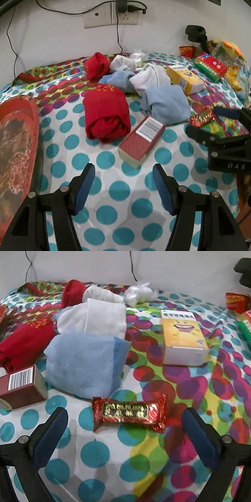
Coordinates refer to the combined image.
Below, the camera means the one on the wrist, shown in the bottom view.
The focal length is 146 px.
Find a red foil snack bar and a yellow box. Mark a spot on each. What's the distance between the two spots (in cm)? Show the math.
Red foil snack bar: at (129, 414), depth ≈ 11.0 cm
Yellow box: at (183, 337), depth ≈ 15.4 cm
Difference across the image ≈ 9.5 cm
Depth difference = 15.4 − 11.0 = 4.4 cm
Total distance = √(difference across the image² + depth difference²) = √(9.5² + 4.4²) = 10.5 cm
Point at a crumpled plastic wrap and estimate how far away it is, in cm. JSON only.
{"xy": [139, 294], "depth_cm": 25.2}
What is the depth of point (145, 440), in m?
0.11
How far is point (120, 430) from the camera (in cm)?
11.8
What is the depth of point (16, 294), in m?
0.34
